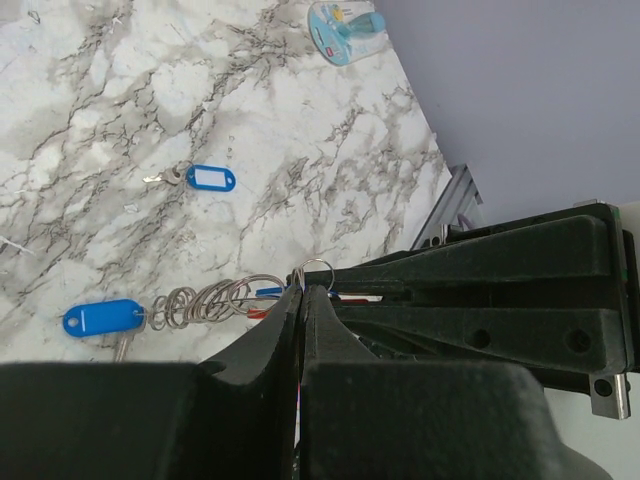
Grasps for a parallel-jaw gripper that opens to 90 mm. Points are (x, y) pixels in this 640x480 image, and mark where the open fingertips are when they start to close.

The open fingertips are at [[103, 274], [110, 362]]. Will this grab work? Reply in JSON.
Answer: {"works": true}

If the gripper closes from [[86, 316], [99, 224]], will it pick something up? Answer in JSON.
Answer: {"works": false, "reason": "finger_hits_object"}

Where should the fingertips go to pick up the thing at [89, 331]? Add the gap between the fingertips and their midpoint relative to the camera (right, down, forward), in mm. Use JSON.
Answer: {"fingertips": [[109, 349], [113, 283]], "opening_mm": 46, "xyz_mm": [-154, 51, 281]}

